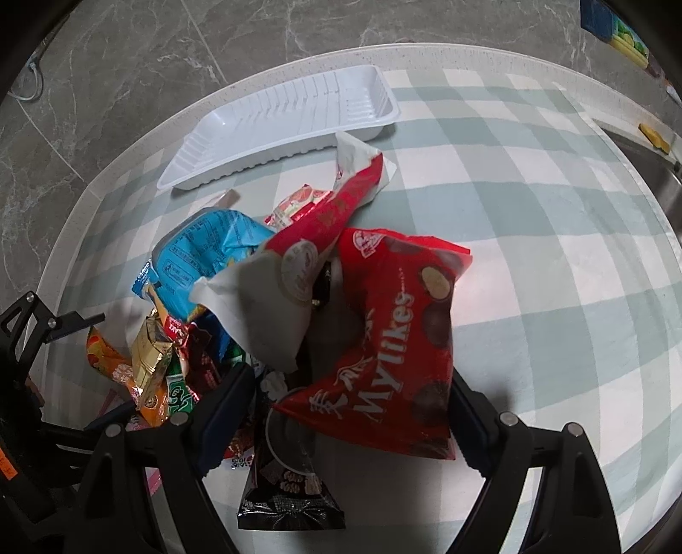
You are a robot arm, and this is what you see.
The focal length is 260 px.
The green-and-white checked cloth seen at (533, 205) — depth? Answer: 5.9 inches
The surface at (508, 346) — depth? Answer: 4.7 inches
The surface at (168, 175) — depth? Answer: 9.6 inches
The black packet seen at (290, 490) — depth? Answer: 3.5 inches
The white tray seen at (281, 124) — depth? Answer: 10.7 inches
